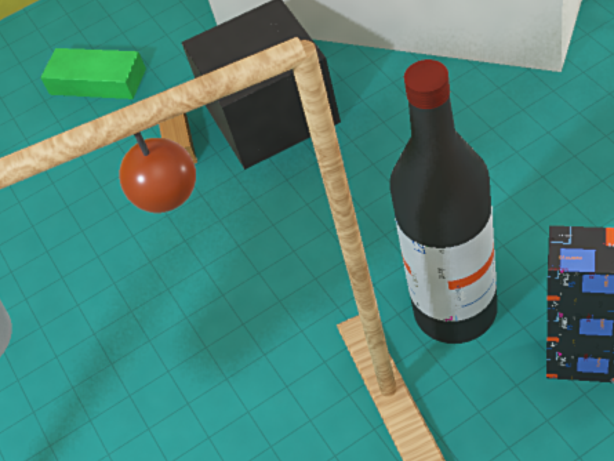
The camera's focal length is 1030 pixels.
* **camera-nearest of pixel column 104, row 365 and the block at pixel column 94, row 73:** Pixel column 104, row 365
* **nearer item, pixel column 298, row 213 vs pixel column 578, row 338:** Pixel column 578, row 338
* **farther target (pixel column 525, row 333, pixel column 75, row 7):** Pixel column 75, row 7
